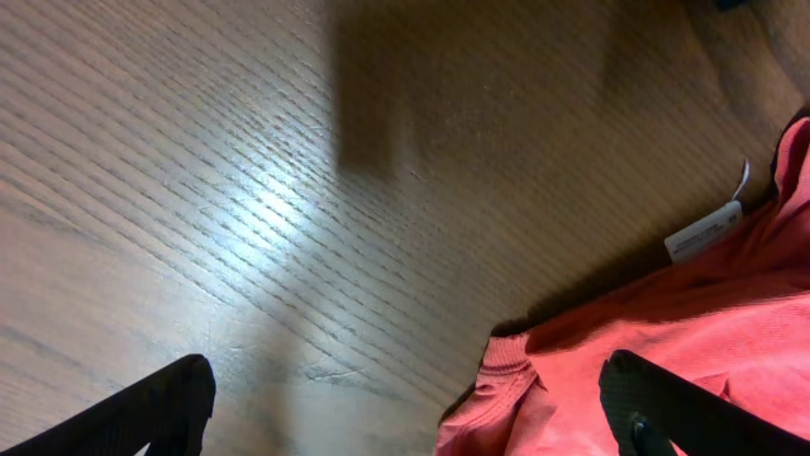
fingertip approach distance the white label @ [690, 241] - 0.081m.
end effector tip to the cloth @ [713, 317] distance - 0.138m.
fingertip-to-white label @ [690, 241] lateral offset - 0.119m to the right.
